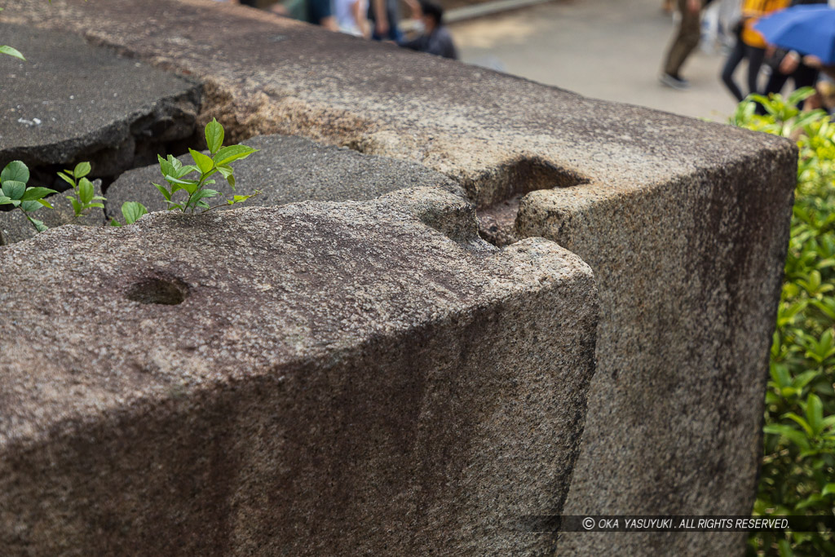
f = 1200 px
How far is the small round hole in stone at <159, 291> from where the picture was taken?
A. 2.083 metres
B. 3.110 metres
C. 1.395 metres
C
